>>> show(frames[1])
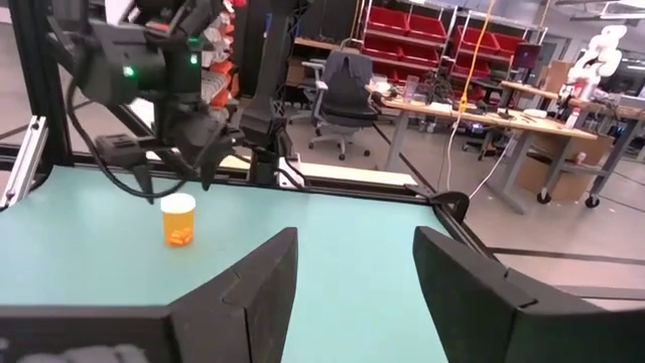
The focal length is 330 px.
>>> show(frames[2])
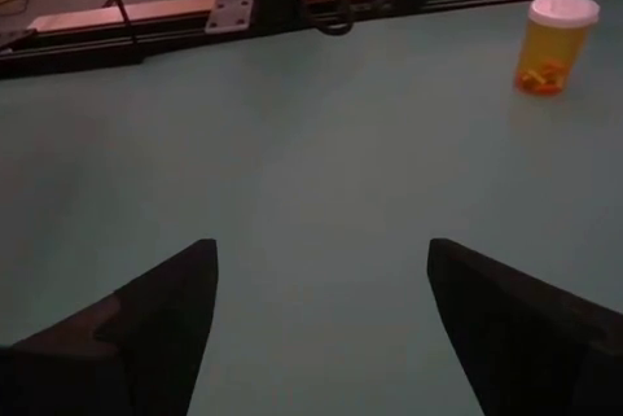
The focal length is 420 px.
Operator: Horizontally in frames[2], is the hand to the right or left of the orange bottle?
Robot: Left.
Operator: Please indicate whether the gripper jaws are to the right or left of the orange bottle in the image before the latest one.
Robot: Right.
